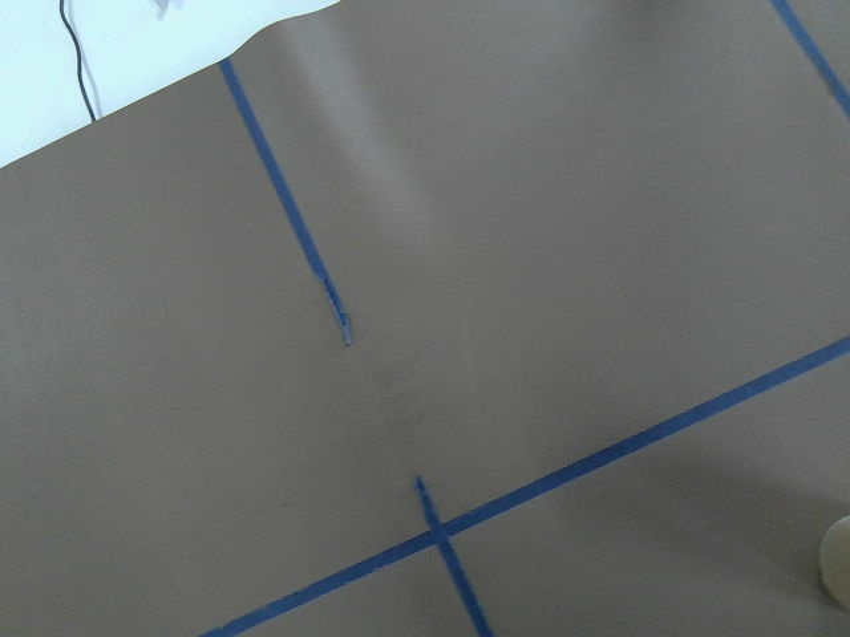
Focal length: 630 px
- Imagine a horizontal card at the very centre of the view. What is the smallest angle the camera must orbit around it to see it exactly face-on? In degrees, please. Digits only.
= 10
